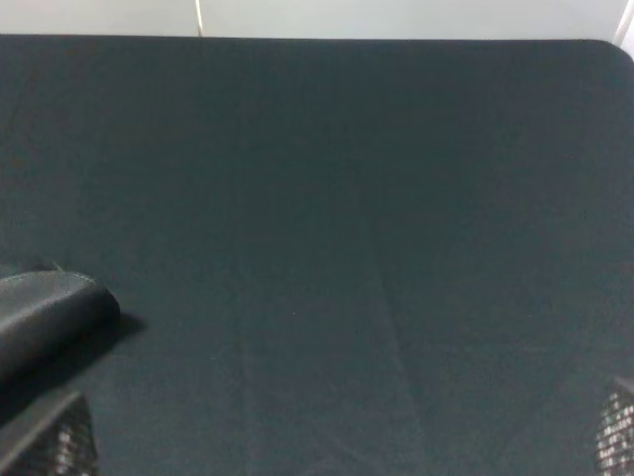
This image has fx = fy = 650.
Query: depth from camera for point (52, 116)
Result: It's 0.563 metres away.
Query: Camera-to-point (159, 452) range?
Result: Close to 0.359 metres.
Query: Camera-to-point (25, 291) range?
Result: Its depth is about 0.387 metres.
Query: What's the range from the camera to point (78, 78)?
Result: 0.606 metres or so.
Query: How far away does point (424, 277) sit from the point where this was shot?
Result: Close to 0.452 metres.
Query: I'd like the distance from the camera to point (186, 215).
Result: Close to 0.488 metres.
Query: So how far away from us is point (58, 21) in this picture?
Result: Roughly 0.673 metres.
